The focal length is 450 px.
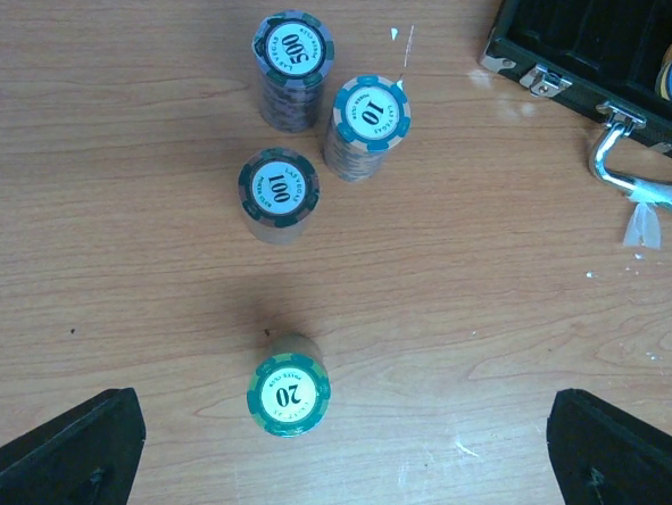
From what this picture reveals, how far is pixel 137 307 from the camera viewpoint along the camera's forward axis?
0.885 feet

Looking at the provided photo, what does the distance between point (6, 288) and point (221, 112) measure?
0.541ft

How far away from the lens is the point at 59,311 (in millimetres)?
264

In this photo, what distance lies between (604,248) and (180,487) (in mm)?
322

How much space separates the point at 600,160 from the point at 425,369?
185mm

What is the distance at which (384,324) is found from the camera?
0.29 metres

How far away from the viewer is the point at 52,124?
0.887 feet

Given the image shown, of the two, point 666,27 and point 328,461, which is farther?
point 666,27

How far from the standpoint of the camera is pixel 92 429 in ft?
0.26

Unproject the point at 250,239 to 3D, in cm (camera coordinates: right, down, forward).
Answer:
(-5.3, -0.8, 28.1)

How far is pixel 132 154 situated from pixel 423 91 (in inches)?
7.59

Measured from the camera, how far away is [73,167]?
0.886 feet

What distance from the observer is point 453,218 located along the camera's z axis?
0.977 feet

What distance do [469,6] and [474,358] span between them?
244 millimetres

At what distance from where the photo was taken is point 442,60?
0.30m

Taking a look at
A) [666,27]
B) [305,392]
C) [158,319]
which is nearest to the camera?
[305,392]

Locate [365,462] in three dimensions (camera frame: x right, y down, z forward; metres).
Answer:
(0.019, 0.133, 0.280)

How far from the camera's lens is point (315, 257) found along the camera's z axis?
11.21 inches

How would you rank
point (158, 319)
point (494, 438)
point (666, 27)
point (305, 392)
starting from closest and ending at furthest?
point (305, 392)
point (158, 319)
point (494, 438)
point (666, 27)

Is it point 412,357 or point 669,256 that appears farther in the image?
point 669,256

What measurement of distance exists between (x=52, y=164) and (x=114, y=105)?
2.02 inches

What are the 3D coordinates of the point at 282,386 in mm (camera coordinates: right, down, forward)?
(-25, 63, 211)

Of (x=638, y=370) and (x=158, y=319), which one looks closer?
(x=158, y=319)
